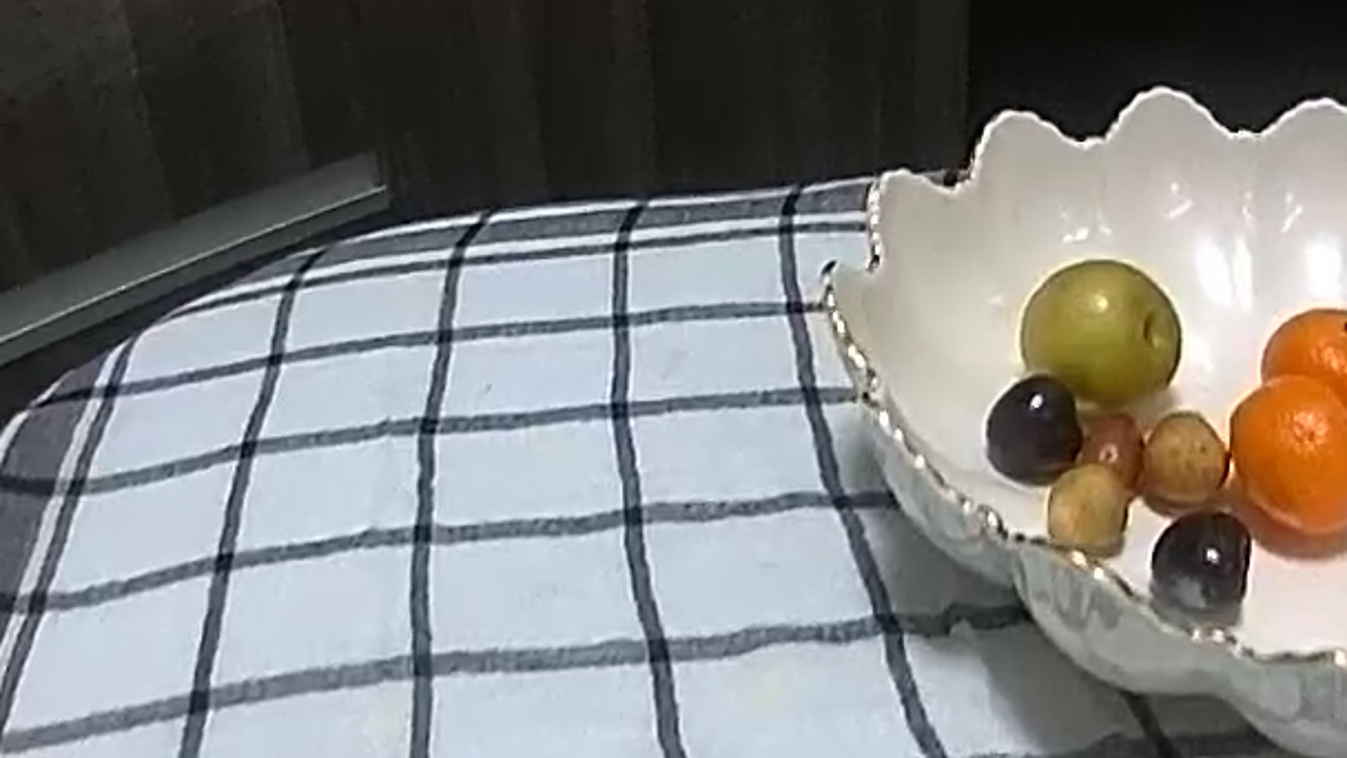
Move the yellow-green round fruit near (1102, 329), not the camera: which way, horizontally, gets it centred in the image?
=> left
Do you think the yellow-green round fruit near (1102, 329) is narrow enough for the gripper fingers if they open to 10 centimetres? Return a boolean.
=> True
